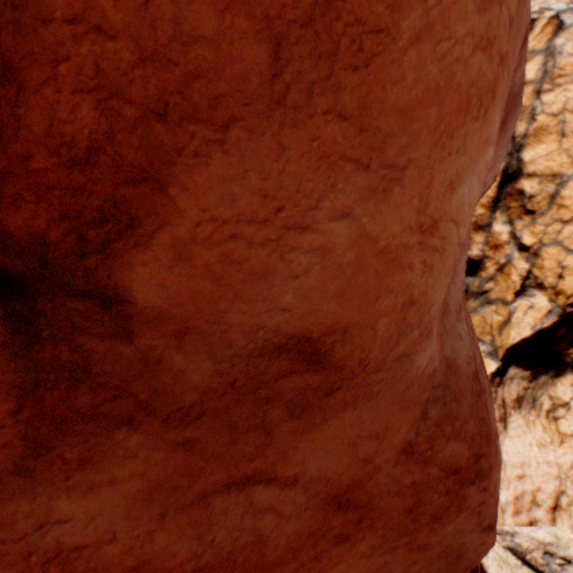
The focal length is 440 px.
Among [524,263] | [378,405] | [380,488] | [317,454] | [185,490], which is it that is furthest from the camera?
[524,263]

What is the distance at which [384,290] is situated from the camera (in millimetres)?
2357

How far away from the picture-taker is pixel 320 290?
7.12 feet

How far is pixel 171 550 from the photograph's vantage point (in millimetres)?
2189

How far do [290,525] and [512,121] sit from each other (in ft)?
13.0

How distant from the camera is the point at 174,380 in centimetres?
202

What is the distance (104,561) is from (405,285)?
200 centimetres

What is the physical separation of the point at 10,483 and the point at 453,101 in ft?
8.02

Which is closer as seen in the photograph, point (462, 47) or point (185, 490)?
point (462, 47)

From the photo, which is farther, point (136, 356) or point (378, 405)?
point (378, 405)

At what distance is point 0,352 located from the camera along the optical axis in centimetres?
161

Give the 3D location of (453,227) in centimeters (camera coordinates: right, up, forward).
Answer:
(99, 34, 254)

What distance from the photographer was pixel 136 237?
1.71 meters

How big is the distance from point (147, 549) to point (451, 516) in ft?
10.5

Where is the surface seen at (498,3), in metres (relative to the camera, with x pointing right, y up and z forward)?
(1.02, 1.35, 2.07)

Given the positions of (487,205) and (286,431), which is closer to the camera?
(286,431)

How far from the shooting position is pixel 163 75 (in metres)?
1.45

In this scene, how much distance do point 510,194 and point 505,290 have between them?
4302 mm

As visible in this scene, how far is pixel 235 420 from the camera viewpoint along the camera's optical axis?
2277mm

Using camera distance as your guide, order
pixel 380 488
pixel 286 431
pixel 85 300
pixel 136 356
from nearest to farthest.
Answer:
pixel 85 300, pixel 136 356, pixel 286 431, pixel 380 488

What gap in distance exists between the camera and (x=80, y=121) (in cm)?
143

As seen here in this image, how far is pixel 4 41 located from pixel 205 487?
199 cm

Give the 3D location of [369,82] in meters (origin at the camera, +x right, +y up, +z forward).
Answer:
(0.34, 0.82, 1.77)
